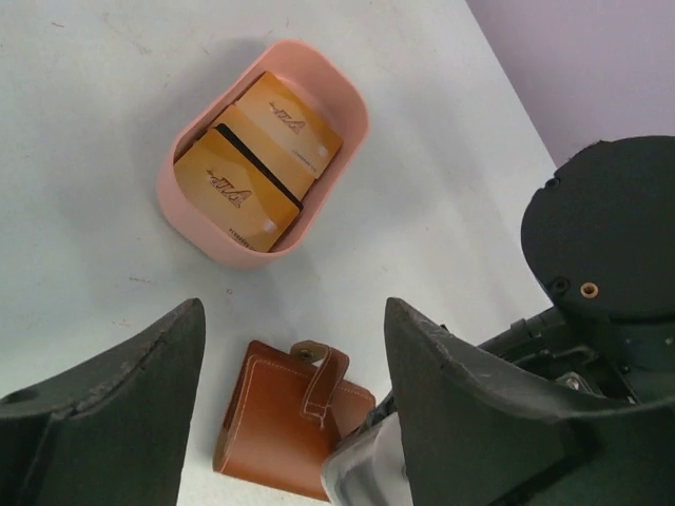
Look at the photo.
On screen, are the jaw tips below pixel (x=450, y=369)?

No.

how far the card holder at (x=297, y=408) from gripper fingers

Distance from the fingertips to the card holder: 14.7 cm.

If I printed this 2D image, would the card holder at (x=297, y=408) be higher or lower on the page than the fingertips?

In the 2D image, the card holder at (x=297, y=408) appears lower than the fingertips.

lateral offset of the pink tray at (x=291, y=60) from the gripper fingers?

Measured sideways from the fingers, the position of the pink tray is 0.3 cm left.

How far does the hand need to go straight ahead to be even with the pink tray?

Depth-wise, along the approach, the pink tray lies in front of the fingers by 27.3 cm.

